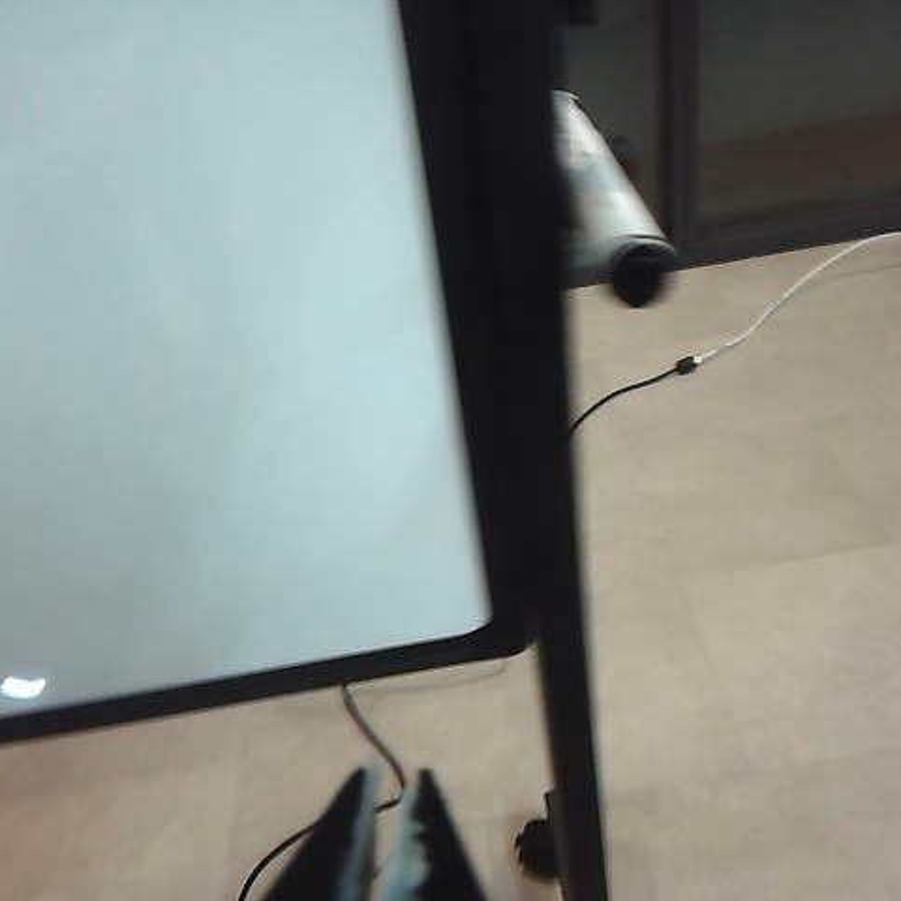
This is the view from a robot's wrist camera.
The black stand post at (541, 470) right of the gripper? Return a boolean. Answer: true
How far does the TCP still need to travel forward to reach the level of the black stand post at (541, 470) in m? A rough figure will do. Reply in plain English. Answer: Measured along the approach axis, the fingertips are short of the black stand post at (541, 470) by 0.17 m.
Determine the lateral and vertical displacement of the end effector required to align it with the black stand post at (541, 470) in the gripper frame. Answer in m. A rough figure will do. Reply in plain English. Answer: The sideways and vertical offset from the gripper's axis to the black stand post at (541, 470) is 0.03 m to the right and 0.07 m down.
